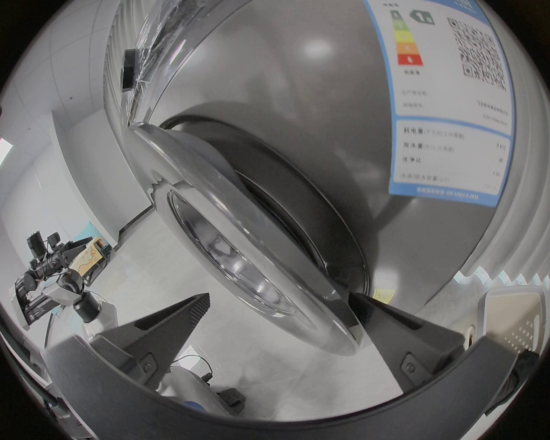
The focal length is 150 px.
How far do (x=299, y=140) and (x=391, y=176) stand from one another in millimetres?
52

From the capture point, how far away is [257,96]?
0.224 ft

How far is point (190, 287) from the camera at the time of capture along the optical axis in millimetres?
846

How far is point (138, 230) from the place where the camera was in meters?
2.103

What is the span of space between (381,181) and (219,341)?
803 millimetres

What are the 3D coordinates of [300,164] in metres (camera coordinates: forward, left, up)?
(0.085, -0.015, 0.033)

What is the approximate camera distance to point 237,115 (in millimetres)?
83

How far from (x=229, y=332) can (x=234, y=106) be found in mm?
784

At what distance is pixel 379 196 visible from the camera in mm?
71

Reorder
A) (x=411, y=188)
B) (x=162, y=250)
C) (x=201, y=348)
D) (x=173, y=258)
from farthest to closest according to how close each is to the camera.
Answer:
(x=162, y=250) > (x=173, y=258) > (x=201, y=348) > (x=411, y=188)

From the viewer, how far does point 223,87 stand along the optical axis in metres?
0.072

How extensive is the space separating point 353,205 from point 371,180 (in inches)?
0.75

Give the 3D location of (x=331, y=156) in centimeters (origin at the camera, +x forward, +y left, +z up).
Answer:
(7.3, -2.9, 3.3)

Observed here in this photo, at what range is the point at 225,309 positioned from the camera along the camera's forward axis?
26.38 inches

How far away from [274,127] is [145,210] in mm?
3739

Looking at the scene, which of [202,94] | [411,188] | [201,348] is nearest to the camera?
[411,188]

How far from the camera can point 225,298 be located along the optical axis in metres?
0.725

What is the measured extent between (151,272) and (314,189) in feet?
5.251

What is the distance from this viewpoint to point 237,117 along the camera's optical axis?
0.277 feet

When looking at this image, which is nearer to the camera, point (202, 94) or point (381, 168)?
point (381, 168)

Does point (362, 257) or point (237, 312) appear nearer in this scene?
point (362, 257)

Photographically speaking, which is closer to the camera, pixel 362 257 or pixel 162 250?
pixel 362 257

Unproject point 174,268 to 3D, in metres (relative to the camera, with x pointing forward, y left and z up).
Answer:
(1.035, 0.815, -0.397)
